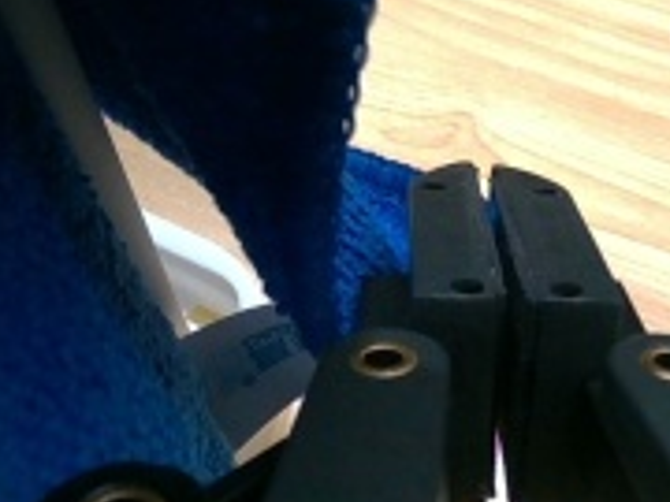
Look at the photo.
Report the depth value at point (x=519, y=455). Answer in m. 0.082 meters
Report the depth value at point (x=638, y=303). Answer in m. 0.184 meters
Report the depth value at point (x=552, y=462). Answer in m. 0.080 meters
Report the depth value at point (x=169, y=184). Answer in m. 0.230 meters
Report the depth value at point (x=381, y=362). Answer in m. 0.074 meters
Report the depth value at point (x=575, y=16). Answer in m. 0.252 meters
